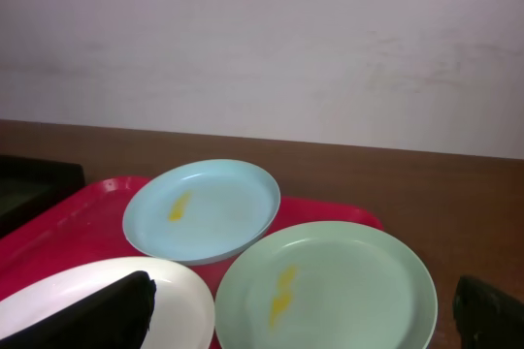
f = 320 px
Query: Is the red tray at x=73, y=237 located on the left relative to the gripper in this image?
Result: yes
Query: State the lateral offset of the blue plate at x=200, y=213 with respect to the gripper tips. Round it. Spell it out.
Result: left: thirteen centimetres
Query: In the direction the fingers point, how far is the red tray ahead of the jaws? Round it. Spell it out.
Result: twenty-three centimetres
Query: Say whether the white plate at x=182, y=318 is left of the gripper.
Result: yes
